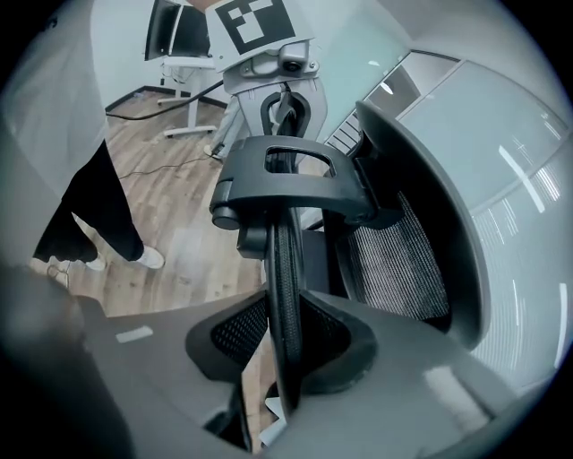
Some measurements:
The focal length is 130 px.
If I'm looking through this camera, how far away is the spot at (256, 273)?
roughly 1006 millimeters

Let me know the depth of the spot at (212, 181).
roughly 1137 millimeters

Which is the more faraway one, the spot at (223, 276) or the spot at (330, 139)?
the spot at (330, 139)

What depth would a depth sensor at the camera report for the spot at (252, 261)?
roughly 1033 millimeters

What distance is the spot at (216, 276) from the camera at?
roughly 855 millimeters

